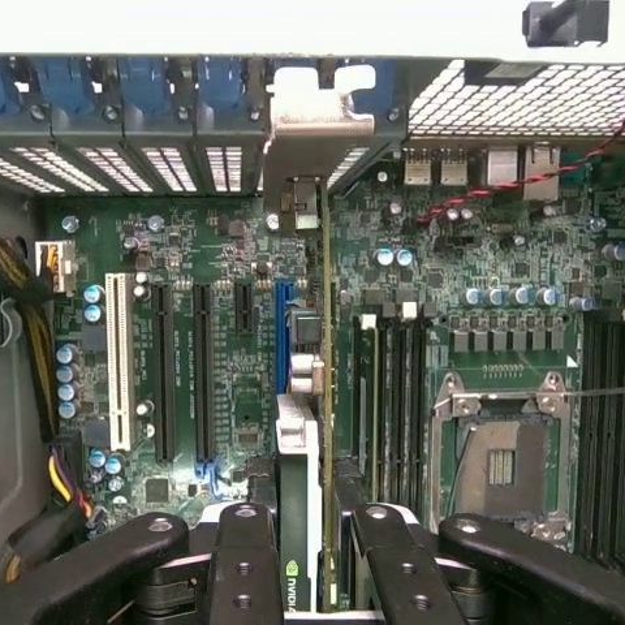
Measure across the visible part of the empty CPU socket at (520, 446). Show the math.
Real size: about 7.5 cm
Endpoints: (434, 446), (568, 446)
Apparent size = 568 - 434 = 134 px
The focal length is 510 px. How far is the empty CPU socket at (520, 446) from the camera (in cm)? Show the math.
Depth = focal length * real size / apparent size = 510 * 7.5 / 134 = 28.5 cm
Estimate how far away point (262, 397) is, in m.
0.26
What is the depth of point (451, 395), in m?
0.27
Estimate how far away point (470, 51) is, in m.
0.11
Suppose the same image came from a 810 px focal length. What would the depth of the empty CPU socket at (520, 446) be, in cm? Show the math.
Depth = focal length * real size / apparent size = 810 * 7.5 / 134 = 45.3 cm
